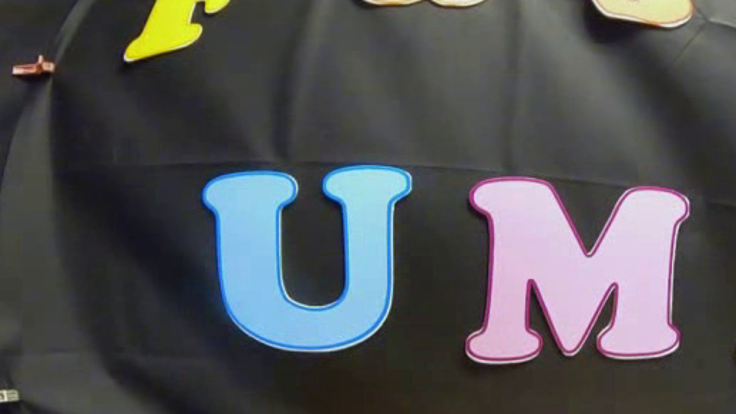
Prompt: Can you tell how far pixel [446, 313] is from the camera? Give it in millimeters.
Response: Depth: 652 millimeters.

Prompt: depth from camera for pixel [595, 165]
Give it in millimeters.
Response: Maybe 634 millimeters.

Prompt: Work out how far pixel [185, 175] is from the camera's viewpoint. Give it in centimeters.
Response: Pixel [185, 175] sits about 74.9 centimeters away.

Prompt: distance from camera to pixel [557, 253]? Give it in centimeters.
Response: Around 62.6 centimeters.

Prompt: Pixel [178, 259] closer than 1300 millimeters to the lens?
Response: Yes

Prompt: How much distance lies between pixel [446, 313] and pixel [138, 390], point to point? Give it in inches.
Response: Best guess: 22.9 inches.

